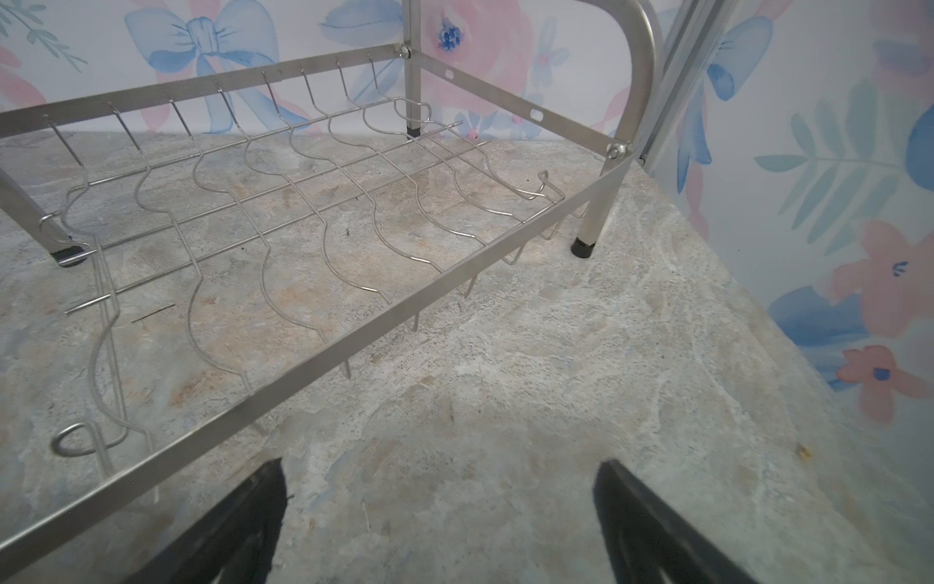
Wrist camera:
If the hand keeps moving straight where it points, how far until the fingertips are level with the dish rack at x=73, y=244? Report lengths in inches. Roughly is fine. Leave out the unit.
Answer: 7
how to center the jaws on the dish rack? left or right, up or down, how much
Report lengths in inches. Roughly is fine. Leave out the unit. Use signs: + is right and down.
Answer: [-11, +0]
